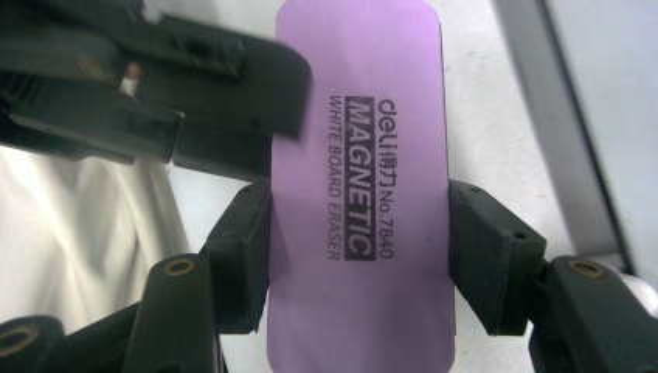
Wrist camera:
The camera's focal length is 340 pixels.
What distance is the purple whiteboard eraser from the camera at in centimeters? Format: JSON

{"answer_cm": 8.9}

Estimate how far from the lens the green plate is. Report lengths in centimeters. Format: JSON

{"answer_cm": null}

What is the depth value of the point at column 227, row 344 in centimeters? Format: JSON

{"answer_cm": 19.7}

